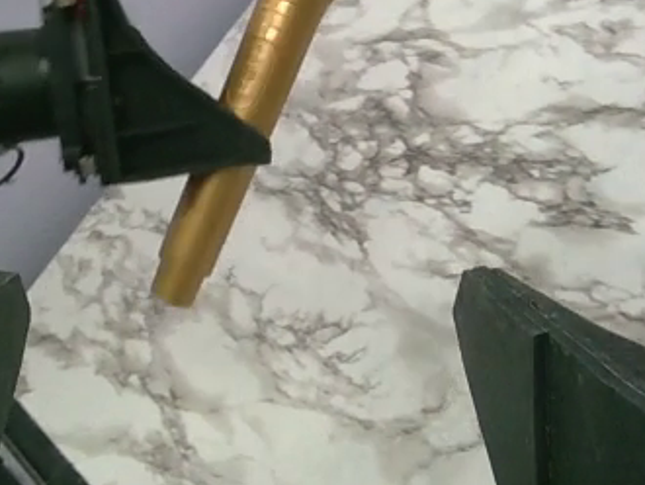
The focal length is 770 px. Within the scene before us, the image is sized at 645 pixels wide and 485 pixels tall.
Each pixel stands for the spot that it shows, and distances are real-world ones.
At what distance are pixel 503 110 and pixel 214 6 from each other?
45.2cm

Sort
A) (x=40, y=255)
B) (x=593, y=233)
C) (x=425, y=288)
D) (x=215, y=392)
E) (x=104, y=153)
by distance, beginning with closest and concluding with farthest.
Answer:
(x=104, y=153) → (x=593, y=233) → (x=425, y=288) → (x=215, y=392) → (x=40, y=255)

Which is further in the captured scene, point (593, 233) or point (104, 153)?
point (593, 233)

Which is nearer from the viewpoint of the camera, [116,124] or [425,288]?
[116,124]

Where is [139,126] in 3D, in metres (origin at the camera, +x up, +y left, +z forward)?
(0.056, 0.088, 0.361)

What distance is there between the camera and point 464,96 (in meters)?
0.67

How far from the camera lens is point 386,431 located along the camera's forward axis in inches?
21.48

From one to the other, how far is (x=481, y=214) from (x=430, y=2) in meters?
0.27

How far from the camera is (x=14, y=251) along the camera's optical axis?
2.797 ft

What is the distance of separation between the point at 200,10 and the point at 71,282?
37.0 cm

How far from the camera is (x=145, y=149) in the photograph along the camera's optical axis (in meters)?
0.37

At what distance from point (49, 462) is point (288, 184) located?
1.079 feet

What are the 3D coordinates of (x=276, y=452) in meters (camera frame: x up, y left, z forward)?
(-0.155, 0.035, 0.578)

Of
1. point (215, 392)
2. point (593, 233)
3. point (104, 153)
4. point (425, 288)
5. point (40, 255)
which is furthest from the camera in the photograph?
point (40, 255)

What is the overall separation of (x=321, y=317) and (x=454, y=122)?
0.20 metres

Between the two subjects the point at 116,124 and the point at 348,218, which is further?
the point at 348,218

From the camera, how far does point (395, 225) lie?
2.079ft

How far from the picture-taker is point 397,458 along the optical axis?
53.2 centimetres

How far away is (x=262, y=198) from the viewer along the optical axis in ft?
2.39

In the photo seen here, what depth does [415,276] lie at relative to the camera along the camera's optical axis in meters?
0.60

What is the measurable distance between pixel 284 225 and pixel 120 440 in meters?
0.23

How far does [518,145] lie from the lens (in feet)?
2.02

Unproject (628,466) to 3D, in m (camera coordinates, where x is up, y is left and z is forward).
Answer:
(-0.023, -0.032, 0.084)
